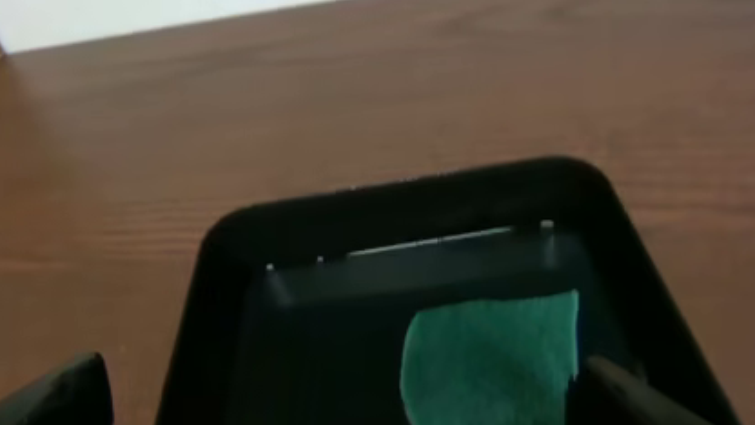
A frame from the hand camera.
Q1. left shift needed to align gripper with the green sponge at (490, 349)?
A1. no

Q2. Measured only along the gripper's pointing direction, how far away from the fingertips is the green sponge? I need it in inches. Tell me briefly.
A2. 4in from the fingertips.

